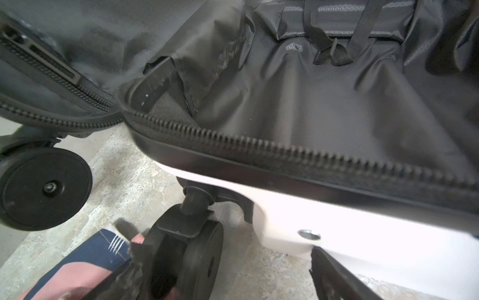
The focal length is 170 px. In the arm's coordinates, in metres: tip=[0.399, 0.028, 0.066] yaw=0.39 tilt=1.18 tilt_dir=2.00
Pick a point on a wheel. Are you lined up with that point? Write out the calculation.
Wheel: pixel (45, 176)
Going straight down, the gripper lands at: (237, 273)
Offset right in the image: about -0.135 m
Offset up in the image: about 0.049 m
Image right, in the arm's axes = (cos(yaw), sin(yaw)) = (cos(0.39), sin(0.39)) = (0.925, 0.380)
Image up, in the arm's axes = (-sin(yaw), cos(yaw)) = (-0.380, 0.925)
Move = offset right * image right + offset up * image up = -0.135 * (0.925, 0.380) + 0.049 * (-0.380, 0.925) = (-0.143, -0.006) m
New position = tip + move = (0.399, 0.028) + (-0.143, -0.006) = (0.256, 0.022) m
Distance to move = sqrt((-0.143)^2 + (-0.006)^2) = 0.143 m
Lined up (within 0.02 m)? 0.143 >= 0.02, so no
